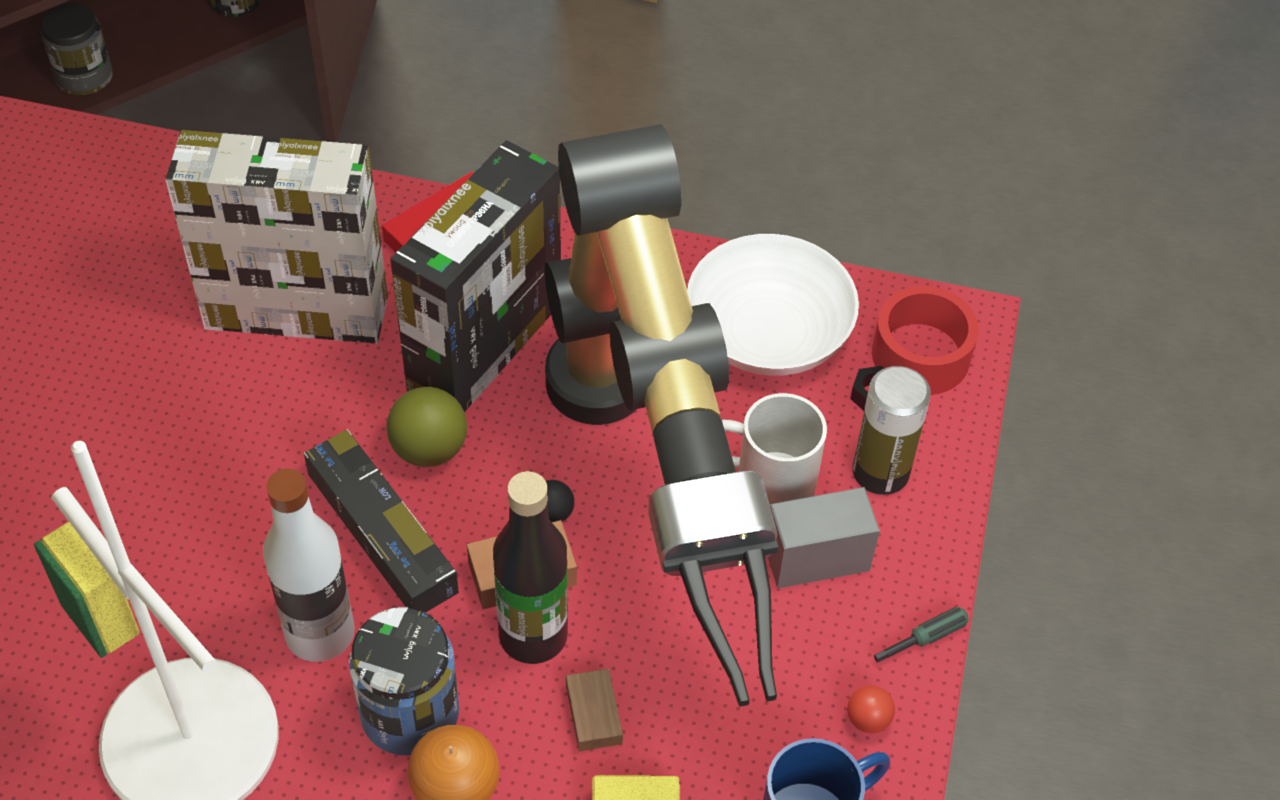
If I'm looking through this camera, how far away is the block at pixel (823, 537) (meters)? Approximately 1.62 m
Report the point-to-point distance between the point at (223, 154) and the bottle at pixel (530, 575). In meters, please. Approximately 0.48 m
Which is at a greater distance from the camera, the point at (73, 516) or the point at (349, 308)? The point at (349, 308)
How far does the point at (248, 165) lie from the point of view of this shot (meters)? Approximately 1.66 m
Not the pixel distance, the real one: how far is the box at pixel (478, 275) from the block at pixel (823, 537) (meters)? Approximately 0.38 m
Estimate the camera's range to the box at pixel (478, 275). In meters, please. Approximately 1.65 m
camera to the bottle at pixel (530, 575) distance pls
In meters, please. Approximately 1.51 m
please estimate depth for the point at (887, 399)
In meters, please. Approximately 1.63 m
